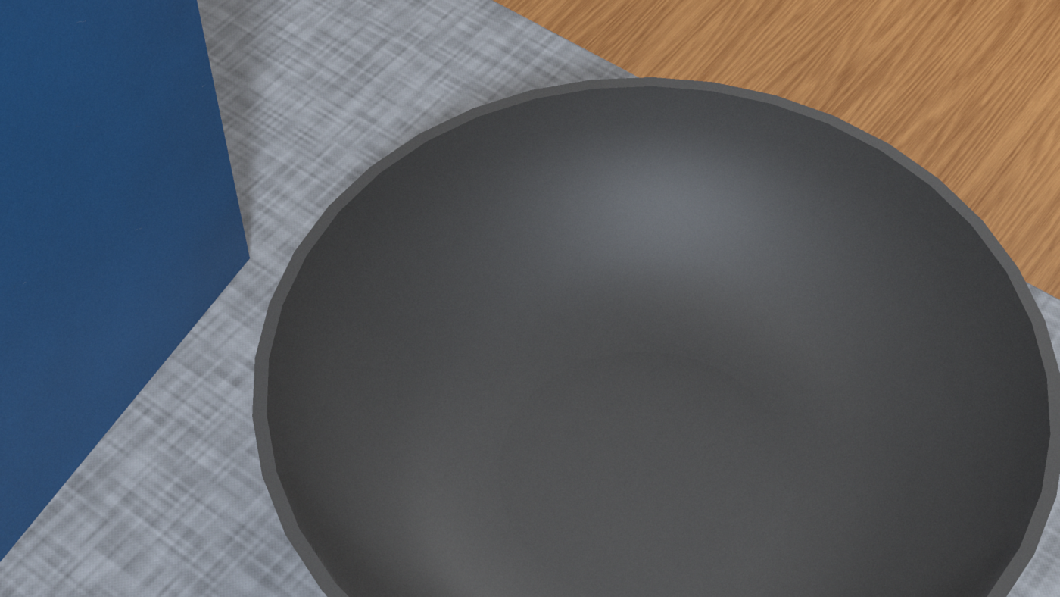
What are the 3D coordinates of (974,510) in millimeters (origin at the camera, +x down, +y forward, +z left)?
(45, 385, -95)

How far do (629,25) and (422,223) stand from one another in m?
1.378

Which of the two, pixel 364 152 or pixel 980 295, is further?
pixel 364 152

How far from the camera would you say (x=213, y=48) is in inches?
19.83

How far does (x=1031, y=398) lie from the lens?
15.13 inches

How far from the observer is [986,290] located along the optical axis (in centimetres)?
40.3

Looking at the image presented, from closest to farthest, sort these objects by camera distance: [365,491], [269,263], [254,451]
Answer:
[365,491], [254,451], [269,263]

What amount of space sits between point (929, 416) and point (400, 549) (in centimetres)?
12.3

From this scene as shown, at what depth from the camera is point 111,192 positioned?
38.7cm

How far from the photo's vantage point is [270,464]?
367 mm

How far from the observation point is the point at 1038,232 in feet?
5.303

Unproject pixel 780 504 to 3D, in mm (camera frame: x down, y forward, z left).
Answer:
(47, 409, -57)

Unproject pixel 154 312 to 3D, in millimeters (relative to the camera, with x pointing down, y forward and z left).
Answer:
(3, 425, 88)

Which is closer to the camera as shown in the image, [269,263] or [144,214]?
[144,214]

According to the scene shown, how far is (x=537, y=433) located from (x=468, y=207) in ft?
0.188

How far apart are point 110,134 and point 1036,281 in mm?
1317

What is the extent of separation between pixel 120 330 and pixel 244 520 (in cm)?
5.2

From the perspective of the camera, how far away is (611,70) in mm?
498

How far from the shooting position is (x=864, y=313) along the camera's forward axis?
1.400 ft

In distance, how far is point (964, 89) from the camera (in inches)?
67.85

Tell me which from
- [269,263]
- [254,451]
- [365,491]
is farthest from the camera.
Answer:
[269,263]

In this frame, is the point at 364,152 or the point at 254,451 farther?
the point at 364,152
